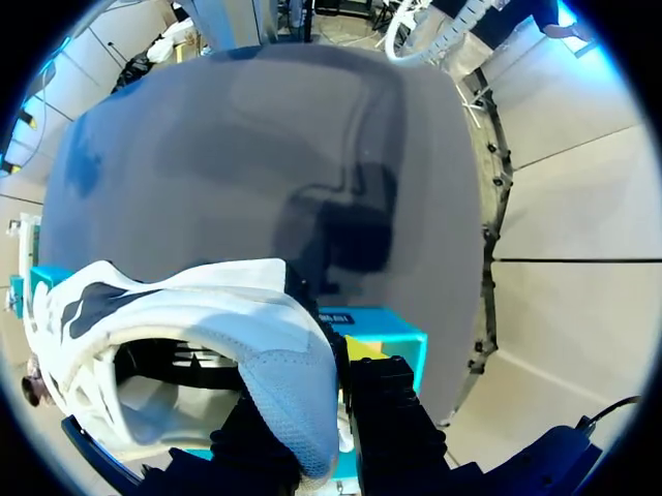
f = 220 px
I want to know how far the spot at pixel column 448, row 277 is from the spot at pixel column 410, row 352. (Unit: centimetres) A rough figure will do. Approx. 21 cm
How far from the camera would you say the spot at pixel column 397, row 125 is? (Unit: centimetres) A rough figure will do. Approx. 39 cm
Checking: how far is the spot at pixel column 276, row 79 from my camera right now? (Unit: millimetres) Approx. 367 mm
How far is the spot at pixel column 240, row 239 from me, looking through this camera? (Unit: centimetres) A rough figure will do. Approx. 36 cm
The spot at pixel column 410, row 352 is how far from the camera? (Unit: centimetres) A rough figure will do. Approx. 25 cm
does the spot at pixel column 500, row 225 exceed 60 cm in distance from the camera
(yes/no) Yes
